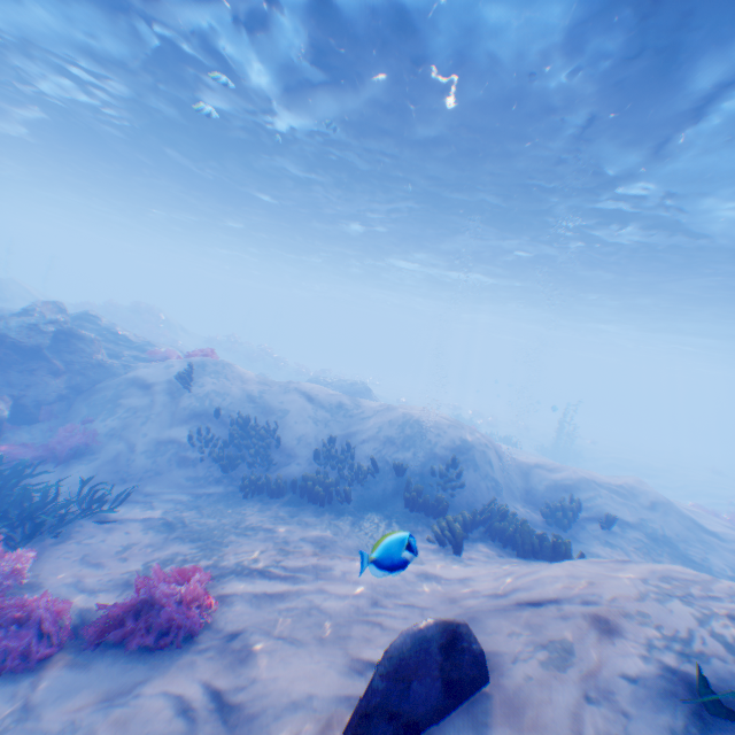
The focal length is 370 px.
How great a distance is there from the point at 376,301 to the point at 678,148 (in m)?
55.8

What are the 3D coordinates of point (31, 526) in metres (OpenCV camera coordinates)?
(-6.81, 3.23, 7.45)

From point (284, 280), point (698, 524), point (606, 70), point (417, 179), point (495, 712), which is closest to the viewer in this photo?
point (495, 712)

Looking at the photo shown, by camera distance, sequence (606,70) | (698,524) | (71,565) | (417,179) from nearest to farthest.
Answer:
(71,565) → (606,70) → (698,524) → (417,179)

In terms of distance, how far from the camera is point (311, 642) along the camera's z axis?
4.54 metres

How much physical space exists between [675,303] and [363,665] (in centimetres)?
3286

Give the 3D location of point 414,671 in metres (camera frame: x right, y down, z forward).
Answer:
(0.41, 2.67, 3.23)

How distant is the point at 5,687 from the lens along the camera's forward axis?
422 centimetres

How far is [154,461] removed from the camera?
1102 centimetres

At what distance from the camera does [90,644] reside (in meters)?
4.82

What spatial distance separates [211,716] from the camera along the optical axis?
145 inches

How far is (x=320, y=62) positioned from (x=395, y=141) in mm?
3983

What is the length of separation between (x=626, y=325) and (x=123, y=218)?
55.0 meters

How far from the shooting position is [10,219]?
6253 centimetres

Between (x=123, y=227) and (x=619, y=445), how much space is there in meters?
64.4

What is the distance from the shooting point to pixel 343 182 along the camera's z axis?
1816cm

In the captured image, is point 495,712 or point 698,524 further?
point 698,524

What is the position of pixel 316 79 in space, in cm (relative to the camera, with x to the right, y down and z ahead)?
(-156, -878, 1122)

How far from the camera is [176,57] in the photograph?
1162 cm

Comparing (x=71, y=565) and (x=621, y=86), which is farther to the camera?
(x=621, y=86)

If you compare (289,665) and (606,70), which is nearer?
(289,665)

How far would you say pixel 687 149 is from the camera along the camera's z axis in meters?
10.8

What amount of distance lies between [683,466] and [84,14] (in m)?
49.9
